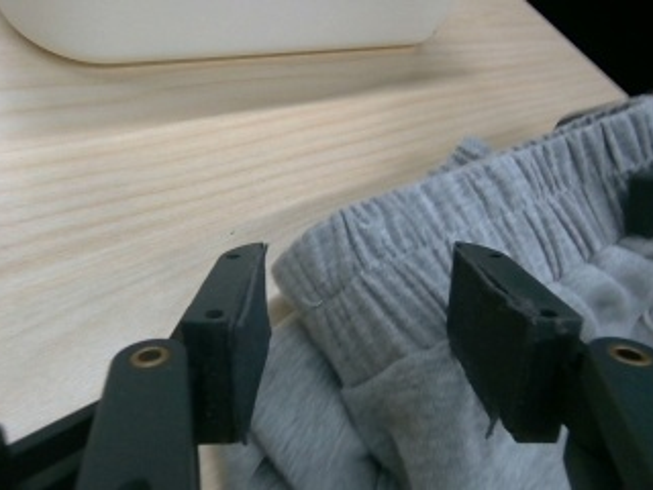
> Between the spot at 131,370 and the waistband seen at 505,192, which is at greater depth?
the waistband seen at 505,192
> What's the camera's distance to the spot at 80,166, in centimetres? No need to be exact.
16 cm
> How far back is the spot at 611,178 relative to the spot at 486,272, as seen by the camera, in centimetres? No need to be exact.
7 cm
> Estimate the distance between the camera and the spot at 201,194. Use centimetres. No need to be exact.
17 cm
> Need depth of the spot at 227,395 from the camera. Use centimetres. No need to be exact.
7 cm
> What's the depth to the spot at 168,158, in centimetres? No need to be exact.
18 cm
> Distance from the waistband seen at 505,192 to the spot at 80,166, in centimetres? No need to be exact.
15 cm
